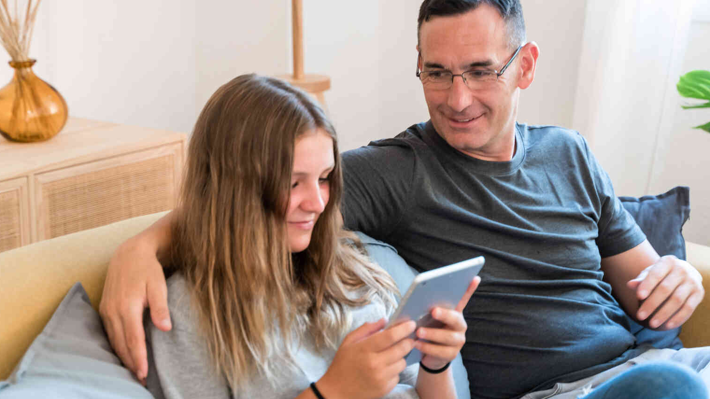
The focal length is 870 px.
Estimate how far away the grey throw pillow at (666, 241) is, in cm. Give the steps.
Opposite edges: (659, 194), (671, 348)
True size: about 34.7 cm
Apparent size = sqrt((671 - 659)^2 + (348 - 194)^2) = 154 px
Depth = focal length * true size / apparent size = 870 * 34.7 / 154 = 196.0 cm
